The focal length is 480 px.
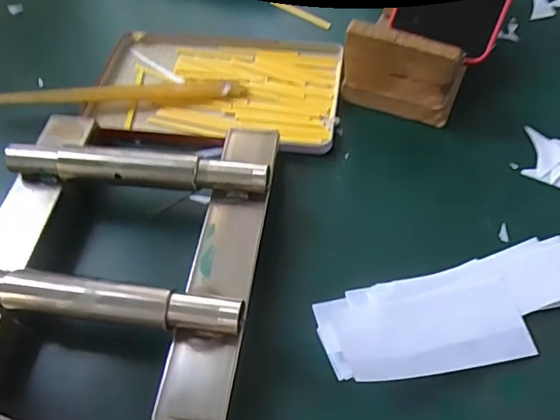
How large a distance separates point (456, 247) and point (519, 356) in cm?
7.6

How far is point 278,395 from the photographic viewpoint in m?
0.275

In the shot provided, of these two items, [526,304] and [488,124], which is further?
[488,124]

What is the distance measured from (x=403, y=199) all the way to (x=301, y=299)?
106 mm

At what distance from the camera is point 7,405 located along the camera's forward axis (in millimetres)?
280

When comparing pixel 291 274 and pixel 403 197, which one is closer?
pixel 291 274

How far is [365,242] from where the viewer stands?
1.066 ft

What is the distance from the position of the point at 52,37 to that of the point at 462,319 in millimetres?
503

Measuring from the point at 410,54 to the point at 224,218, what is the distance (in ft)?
0.550

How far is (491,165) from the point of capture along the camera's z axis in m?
0.348

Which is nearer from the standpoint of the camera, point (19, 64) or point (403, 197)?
point (403, 197)

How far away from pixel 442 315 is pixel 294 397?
0.325 feet

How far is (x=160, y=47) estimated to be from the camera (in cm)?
44.0

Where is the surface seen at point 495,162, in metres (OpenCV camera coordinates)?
(0.156, -0.035, 0.349)

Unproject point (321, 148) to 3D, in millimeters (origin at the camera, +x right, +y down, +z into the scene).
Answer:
(31, -46, 358)

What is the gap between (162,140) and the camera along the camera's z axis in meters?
0.381

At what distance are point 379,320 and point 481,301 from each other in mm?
63

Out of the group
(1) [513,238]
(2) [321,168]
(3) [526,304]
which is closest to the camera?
(3) [526,304]

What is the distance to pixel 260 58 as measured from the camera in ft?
1.386

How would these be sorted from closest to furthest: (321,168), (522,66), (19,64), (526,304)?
(526,304), (321,168), (522,66), (19,64)

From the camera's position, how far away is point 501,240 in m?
0.315

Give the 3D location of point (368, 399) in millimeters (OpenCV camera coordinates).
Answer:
(53, 114, 291)

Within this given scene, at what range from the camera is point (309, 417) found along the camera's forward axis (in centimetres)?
27.8
